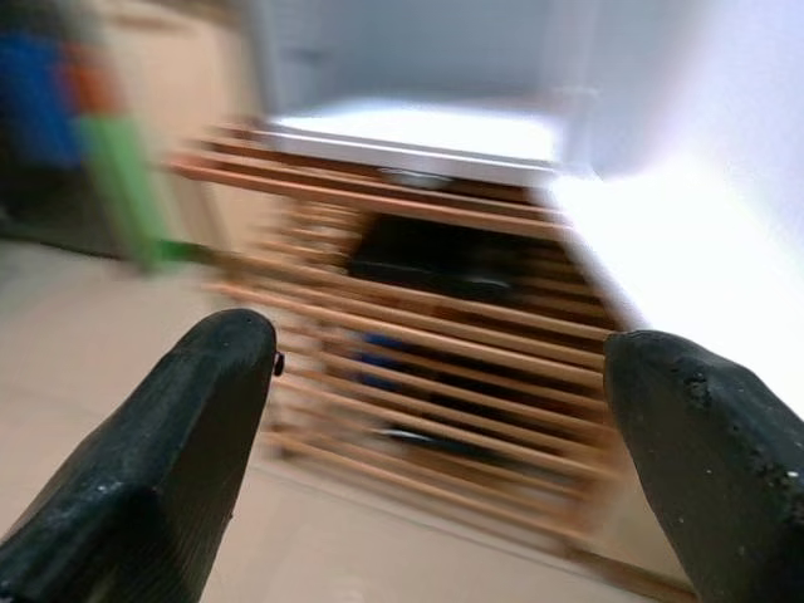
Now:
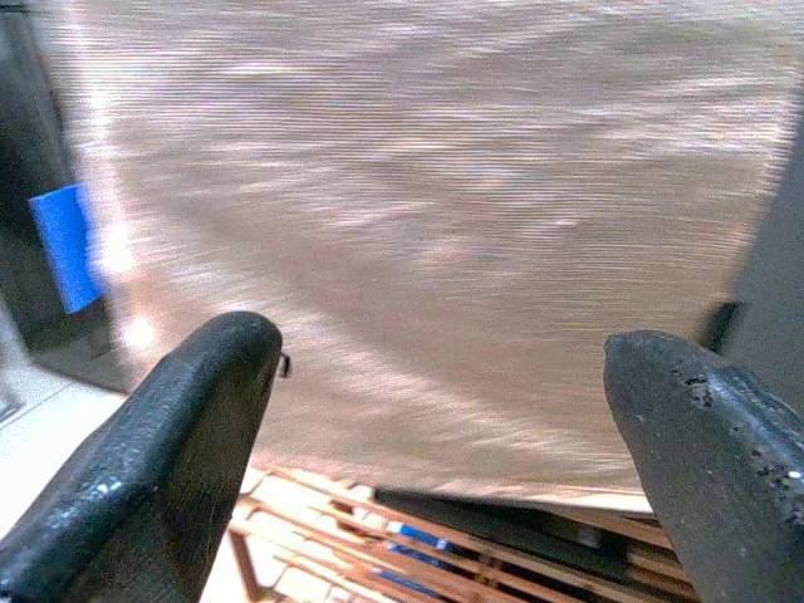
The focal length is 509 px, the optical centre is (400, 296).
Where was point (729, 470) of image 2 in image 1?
on the gripper
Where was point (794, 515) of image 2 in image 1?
on the gripper
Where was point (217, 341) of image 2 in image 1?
on the gripper
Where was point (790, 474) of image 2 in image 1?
on the gripper
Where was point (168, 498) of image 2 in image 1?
on the gripper
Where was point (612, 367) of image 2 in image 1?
on the gripper
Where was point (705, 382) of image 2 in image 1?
on the gripper
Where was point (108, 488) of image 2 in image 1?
on the gripper
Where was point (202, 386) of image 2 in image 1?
on the gripper
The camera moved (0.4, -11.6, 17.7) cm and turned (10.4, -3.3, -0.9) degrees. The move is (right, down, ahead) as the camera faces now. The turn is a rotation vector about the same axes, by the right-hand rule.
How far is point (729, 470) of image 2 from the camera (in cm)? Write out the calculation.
Match in image 1: it moves with the camera, so can't triangulate
Estimated depth ≈ 6.5 cm
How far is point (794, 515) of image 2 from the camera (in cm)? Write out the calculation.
Match in image 1: it moves with the camera, so can't triangulate
Estimated depth ≈ 5.6 cm
